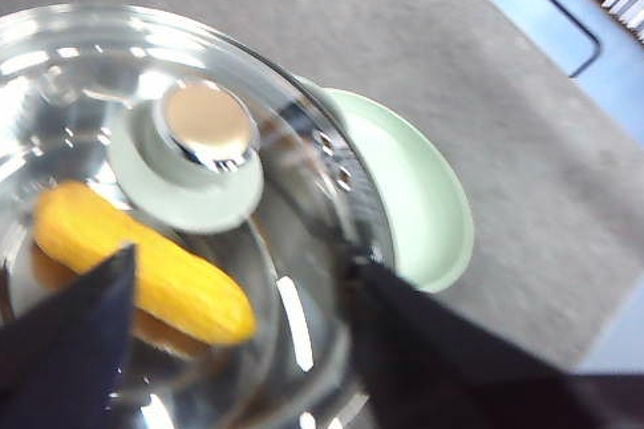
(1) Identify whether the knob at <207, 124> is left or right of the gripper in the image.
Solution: left
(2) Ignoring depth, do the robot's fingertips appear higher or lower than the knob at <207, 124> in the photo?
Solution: lower
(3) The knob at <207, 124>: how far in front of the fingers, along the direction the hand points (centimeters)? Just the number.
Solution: 11.6
